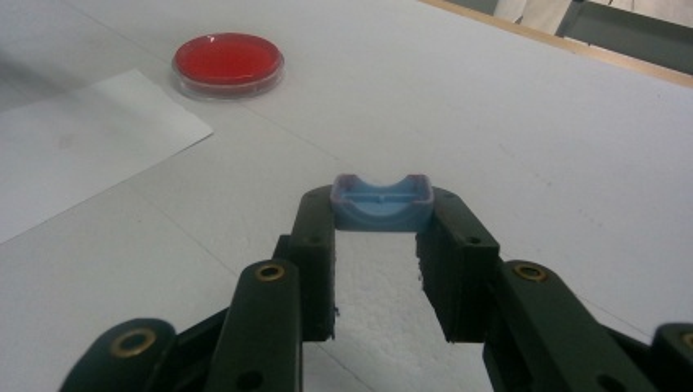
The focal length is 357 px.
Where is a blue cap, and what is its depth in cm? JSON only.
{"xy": [379, 202], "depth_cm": 8.1}
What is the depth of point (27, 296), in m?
0.141
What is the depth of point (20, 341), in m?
0.129
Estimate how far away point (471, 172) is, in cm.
21.7
